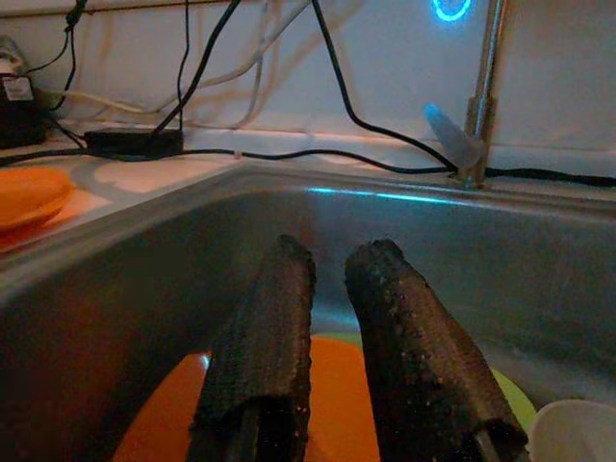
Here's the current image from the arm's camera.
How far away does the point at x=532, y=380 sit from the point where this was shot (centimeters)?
36.2 centimeters

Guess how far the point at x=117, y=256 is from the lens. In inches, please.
11.2 inches

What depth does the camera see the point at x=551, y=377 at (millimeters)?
357 millimeters

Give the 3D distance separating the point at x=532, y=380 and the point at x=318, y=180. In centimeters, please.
28.9 centimeters

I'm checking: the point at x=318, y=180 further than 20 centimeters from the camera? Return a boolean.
True

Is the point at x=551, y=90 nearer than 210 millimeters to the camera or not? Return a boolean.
False

